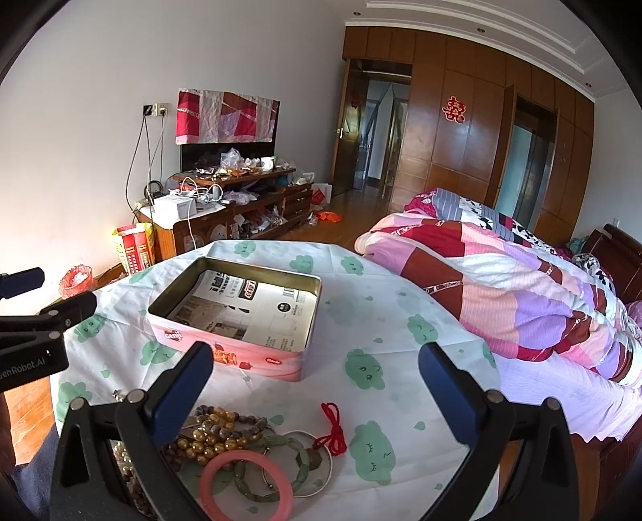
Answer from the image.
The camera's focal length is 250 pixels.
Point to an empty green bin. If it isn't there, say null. null
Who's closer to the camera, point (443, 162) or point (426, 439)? Point (426, 439).
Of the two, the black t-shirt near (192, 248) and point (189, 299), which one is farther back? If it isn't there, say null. null
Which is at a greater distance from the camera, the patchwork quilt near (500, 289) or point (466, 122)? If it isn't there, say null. Point (466, 122).
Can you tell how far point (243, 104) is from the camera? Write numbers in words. Five feet.
